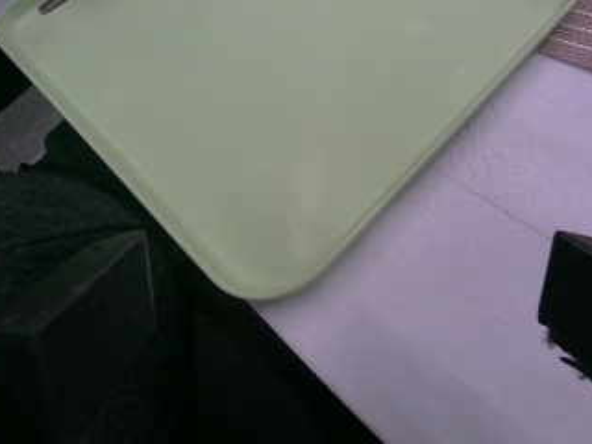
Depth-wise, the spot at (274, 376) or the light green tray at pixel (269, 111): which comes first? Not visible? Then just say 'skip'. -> the spot at (274, 376)
